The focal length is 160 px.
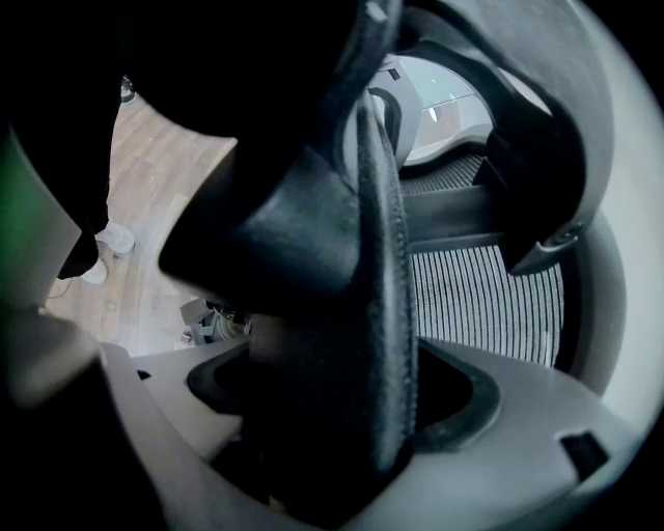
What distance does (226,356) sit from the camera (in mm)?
81

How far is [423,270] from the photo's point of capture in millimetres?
963
